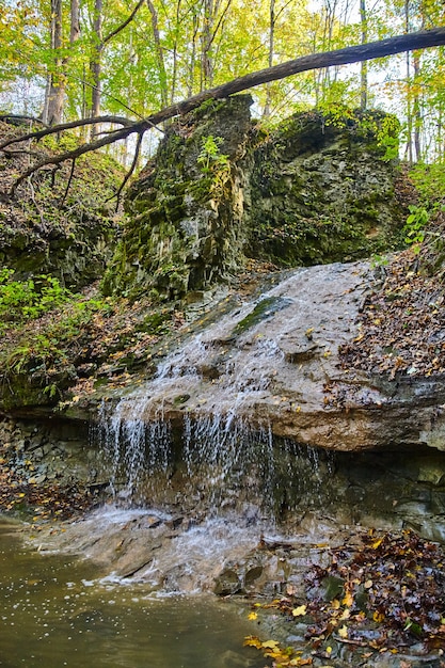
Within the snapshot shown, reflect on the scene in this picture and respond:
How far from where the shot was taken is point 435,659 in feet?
9.53

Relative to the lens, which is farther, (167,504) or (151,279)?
(151,279)

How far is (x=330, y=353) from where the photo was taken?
18.3 ft

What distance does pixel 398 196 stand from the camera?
13430 mm

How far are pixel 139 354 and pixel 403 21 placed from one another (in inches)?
611

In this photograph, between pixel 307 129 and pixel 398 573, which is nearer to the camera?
pixel 398 573

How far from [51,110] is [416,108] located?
1199cm

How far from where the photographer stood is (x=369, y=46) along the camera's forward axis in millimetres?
4863

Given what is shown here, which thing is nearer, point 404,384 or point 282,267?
point 404,384

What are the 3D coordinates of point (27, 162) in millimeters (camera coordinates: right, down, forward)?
(-6201, -5439, 13484)

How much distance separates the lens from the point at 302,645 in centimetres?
318

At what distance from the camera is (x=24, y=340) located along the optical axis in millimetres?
8344

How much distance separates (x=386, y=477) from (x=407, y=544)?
784mm

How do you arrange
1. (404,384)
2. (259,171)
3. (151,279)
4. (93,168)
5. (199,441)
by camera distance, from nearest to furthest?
1. (404,384)
2. (199,441)
3. (151,279)
4. (259,171)
5. (93,168)

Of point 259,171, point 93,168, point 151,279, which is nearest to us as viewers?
point 151,279

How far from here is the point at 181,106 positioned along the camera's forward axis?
680 centimetres

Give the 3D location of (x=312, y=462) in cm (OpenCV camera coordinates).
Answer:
(109, 157, 518)

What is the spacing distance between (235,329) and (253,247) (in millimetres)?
4251

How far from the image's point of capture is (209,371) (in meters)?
6.56

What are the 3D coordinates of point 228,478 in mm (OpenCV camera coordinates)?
(86, 1931, 5672)

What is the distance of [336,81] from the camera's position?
1147 cm

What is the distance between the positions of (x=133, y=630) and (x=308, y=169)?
520 inches

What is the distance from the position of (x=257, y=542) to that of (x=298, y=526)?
54 centimetres
